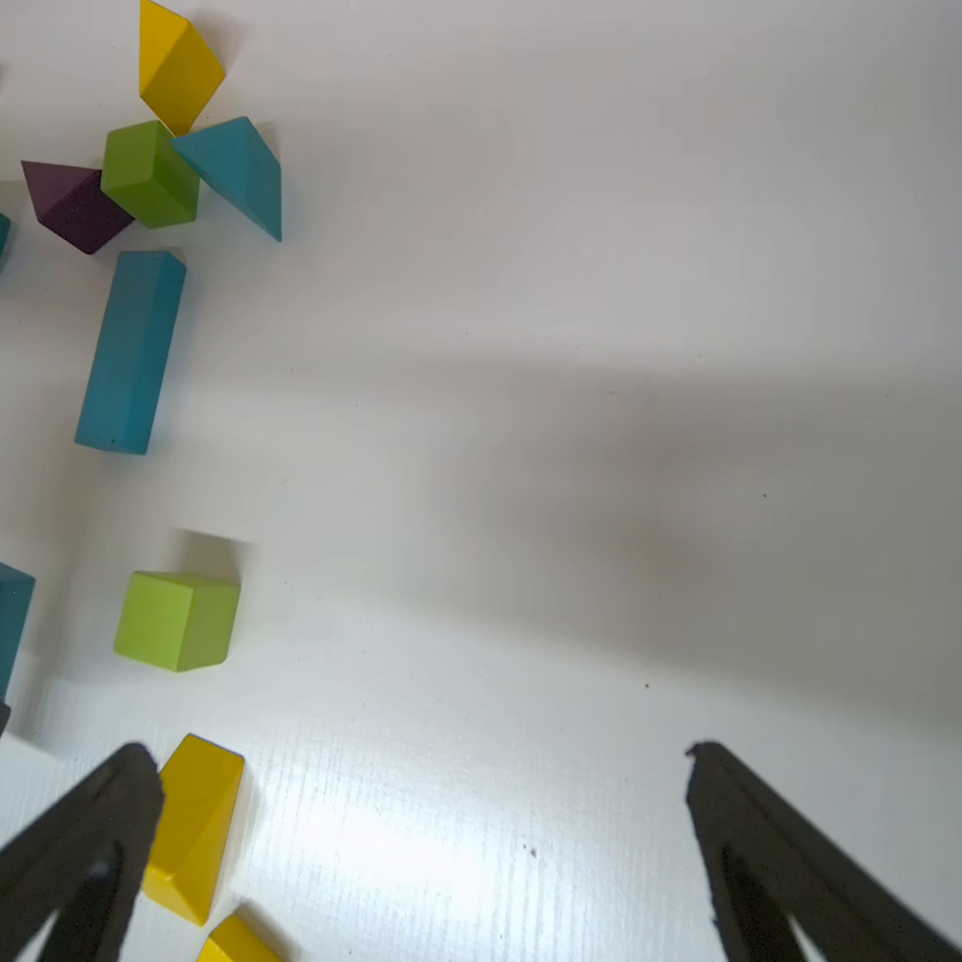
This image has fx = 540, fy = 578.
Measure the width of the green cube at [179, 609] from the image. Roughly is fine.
4 cm
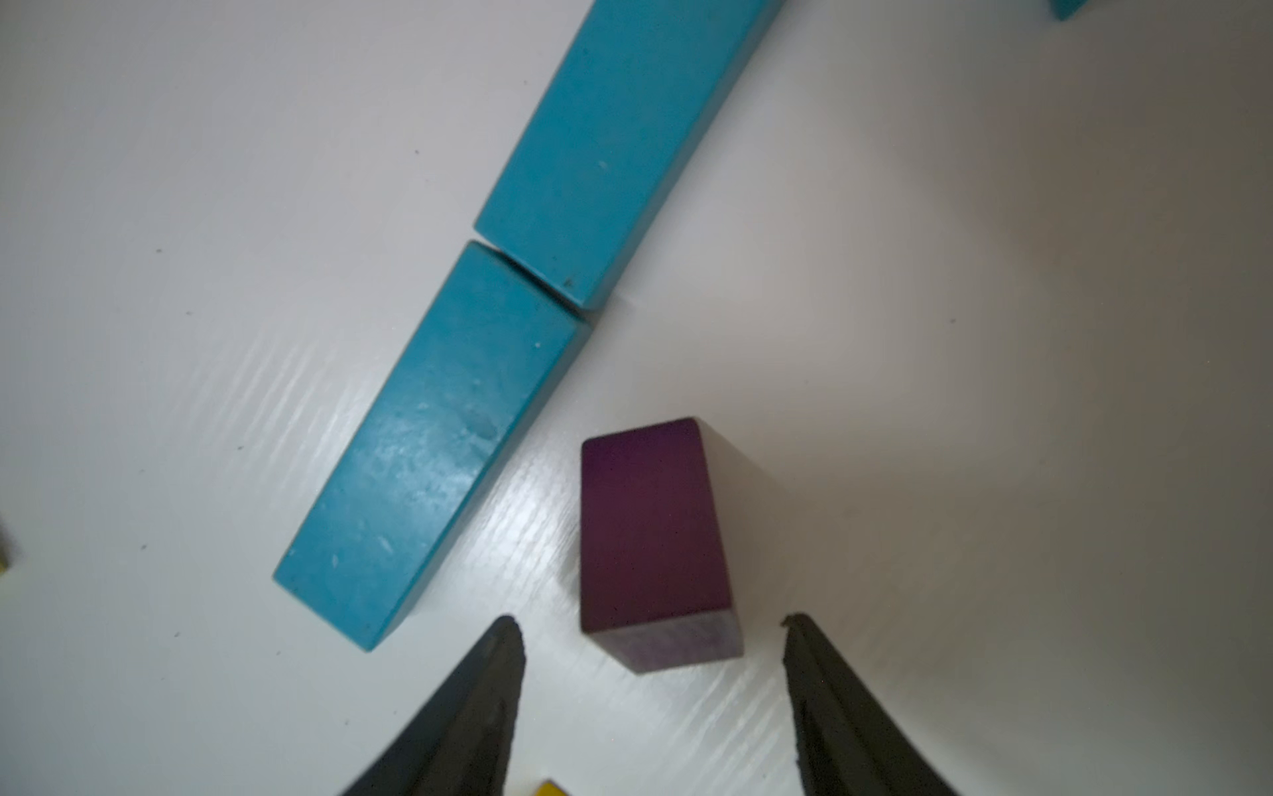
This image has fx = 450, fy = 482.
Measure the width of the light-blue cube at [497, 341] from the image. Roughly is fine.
3 cm
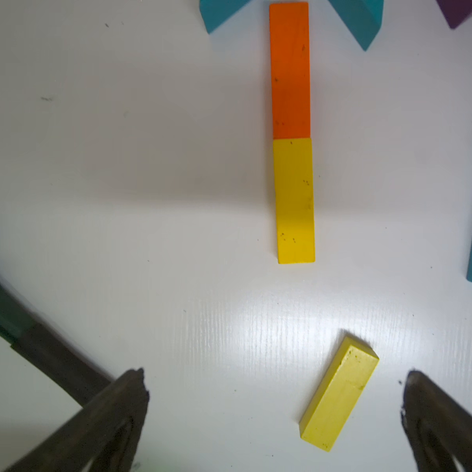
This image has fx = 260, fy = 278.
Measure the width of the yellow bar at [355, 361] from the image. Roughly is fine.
3 cm
